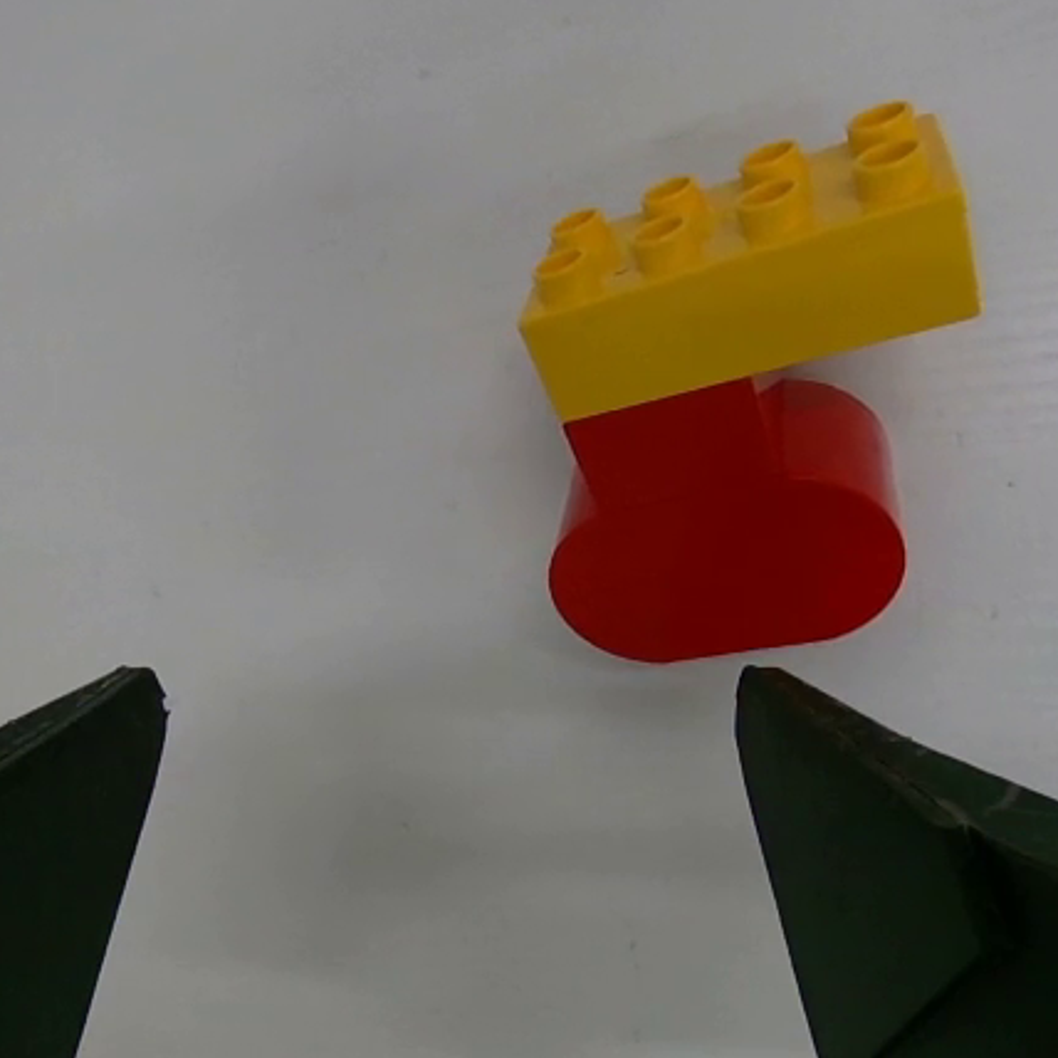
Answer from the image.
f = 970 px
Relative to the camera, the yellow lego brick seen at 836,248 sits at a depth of 13 cm.
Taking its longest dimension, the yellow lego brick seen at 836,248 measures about 6 cm.
